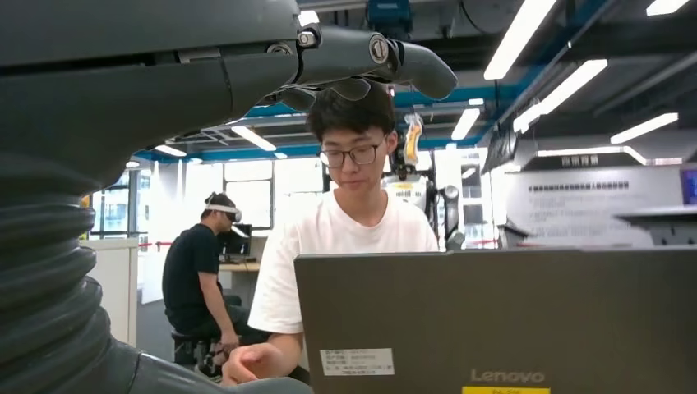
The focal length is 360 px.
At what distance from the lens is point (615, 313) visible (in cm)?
26.7

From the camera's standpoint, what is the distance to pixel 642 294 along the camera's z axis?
0.864ft
